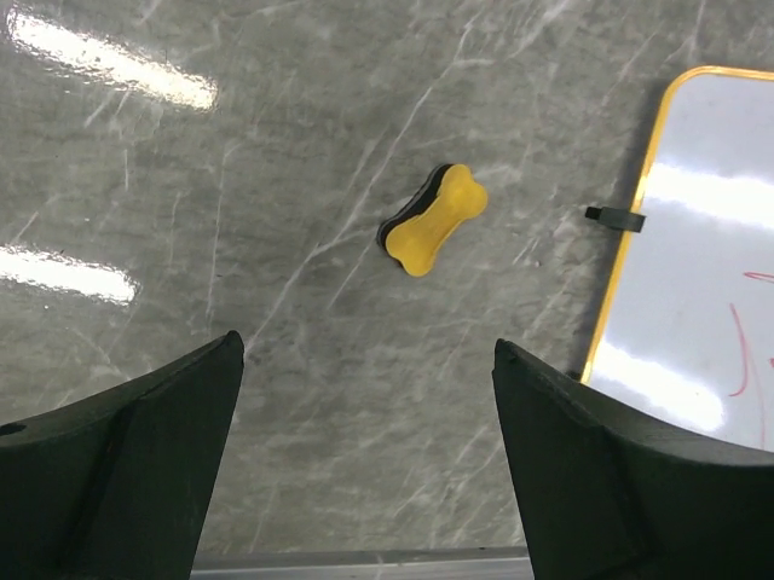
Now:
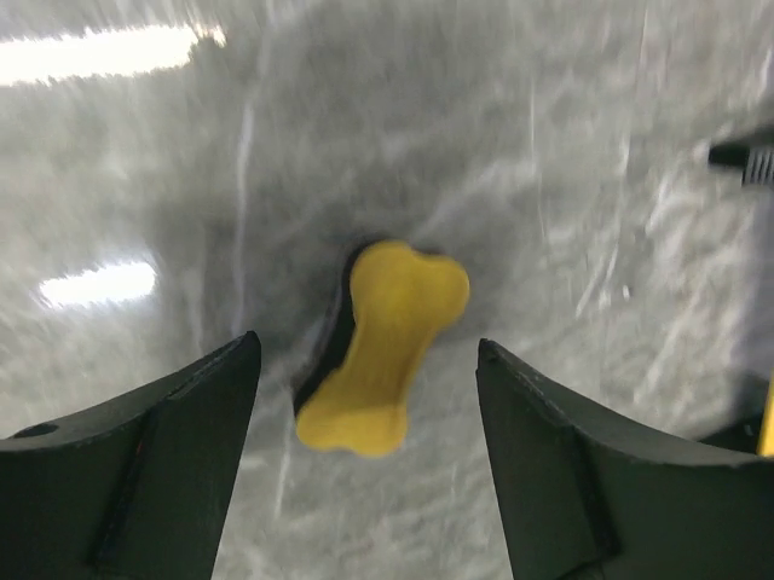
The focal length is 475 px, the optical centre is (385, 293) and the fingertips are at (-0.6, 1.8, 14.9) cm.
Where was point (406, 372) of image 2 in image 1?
[445, 233]
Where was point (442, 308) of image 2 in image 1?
[473, 208]
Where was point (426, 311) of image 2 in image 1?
[466, 206]
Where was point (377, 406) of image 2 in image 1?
[426, 244]
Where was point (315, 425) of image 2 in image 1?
[396, 238]
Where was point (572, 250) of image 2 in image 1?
[522, 226]
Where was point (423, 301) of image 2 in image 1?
[467, 201]
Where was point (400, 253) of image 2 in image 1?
[467, 172]
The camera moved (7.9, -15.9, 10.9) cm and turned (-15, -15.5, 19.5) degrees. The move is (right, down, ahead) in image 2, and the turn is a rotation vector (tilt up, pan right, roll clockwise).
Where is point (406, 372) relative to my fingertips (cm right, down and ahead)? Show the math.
Same point in image 1: (445, 233)
Lens distortion: small
Corrected for the turn = (445, 233) rotated by (15, 15.5, -19.5) degrees = (541, 48)
Disparity in y = 48 − 372 = -324 px
Pixels from centre = 48 − 293 = -245 px
Depth = (focal length × move down − pixels from centre × move ahead) / disparity = (475 × (-15.9) − (-245) × 10.9) / (-324) = (-7552.5 − (-2670.5)) / (-324) = -4882 / (-324) = 15.1 cm
Right of the camera = (x − centre x) × depth / focal length = (406 − 385) × 15.1 / 475 = 0.7 cm
Down from the camera = (y − centre y) × depth / focal length = (372 − 293) × 15.1 / 475 = 2.5 cm
From the fingertips = (right, down, depth) − fingertips = (0.7, 2.5, 15.1) − (-0.6, 1.8, 14.9) = (1.3, 0.7, 0.2) cm
Between the fingers? yes
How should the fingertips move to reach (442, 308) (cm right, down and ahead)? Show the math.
Same point in image 1: (473, 208)
Lens distortion: small
Corrected for the turn = (473, 208) rotated by (15, 15.5, -19.5) degrees = (566, 2)
Disparity in y = 2 − 308 = -306 px
Pixels from centre = 2 − 293 = -291 px
Depth = (focal length × move down − pixels from centre × move ahead) / disparity = (475 × (-15.9) − (-291) × 10.9) / (-306) = (-7552.5 − (-3171.9)) / (-306) = -4380.6 / (-306) = 14.3 cm
Right of the camera = (x − centre x) × depth / focal length = (442 − 385) × 14.3 / 475 = 1.7 cm
Down from the camera = (y − centre y) × depth / focal length = (308 − 293) × 14.3 / 475 = 0.5 cm
From the fingertips = (right, down, depth) − fingertips = (1.7, 0.5, 14.3) − (-0.6, 1.8, 14.9) = (2.3, -1.3, -0.6) cm
Between the fingers? maybe
